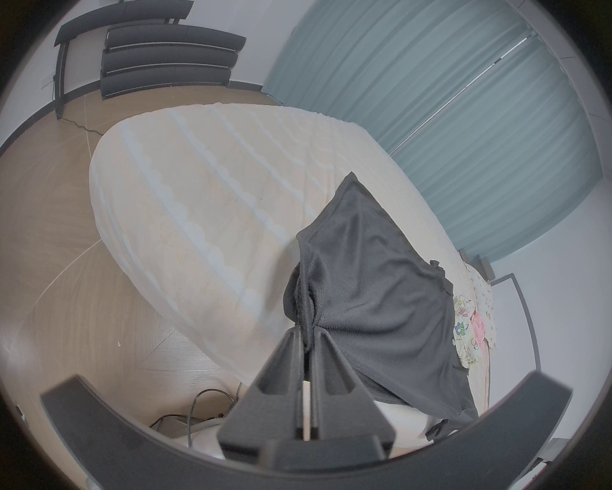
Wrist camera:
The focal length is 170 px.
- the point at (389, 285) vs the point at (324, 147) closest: the point at (389, 285)
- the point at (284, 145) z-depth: 12 inches
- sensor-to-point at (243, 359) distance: 5 inches
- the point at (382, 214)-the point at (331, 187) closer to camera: the point at (331, 187)
